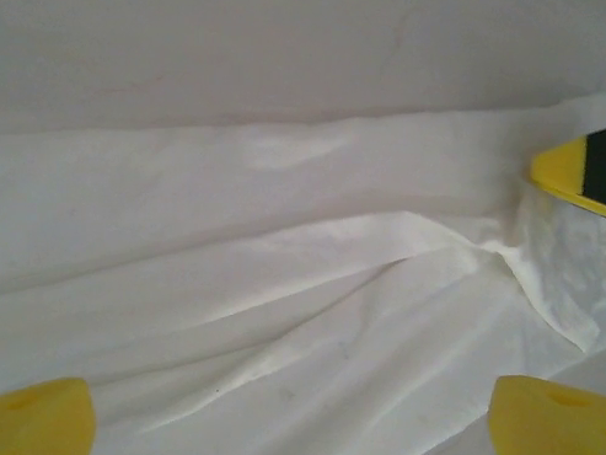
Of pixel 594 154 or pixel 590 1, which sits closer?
pixel 594 154

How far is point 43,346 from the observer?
0.18 metres

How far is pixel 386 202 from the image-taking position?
293 mm

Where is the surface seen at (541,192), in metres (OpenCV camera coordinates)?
(0.197, -0.029, 0.406)

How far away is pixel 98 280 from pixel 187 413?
7.1 centimetres

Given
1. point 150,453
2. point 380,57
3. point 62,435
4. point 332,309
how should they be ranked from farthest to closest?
point 380,57, point 332,309, point 150,453, point 62,435

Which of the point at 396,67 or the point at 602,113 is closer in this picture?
the point at 396,67

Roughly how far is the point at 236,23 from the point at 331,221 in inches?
4.46

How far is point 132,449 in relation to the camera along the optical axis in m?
0.20

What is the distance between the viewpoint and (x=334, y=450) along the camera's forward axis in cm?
26.2

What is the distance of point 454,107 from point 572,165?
0.287ft

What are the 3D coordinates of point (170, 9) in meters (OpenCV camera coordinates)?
(-0.061, -0.101, 0.219)

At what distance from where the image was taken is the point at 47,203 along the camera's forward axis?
0.18m

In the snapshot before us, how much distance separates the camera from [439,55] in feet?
1.11

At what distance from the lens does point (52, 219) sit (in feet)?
0.60

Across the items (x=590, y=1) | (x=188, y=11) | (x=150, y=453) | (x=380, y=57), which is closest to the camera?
(x=150, y=453)

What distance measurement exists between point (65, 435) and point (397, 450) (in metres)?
0.25

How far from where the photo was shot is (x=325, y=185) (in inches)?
10.45

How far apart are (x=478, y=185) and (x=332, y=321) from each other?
164 mm

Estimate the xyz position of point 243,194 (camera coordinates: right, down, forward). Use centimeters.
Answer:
(-2.9, -1.6, 23.5)

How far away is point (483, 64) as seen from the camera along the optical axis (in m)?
0.37

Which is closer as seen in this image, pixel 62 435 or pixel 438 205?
pixel 62 435

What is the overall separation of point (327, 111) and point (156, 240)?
0.12 m
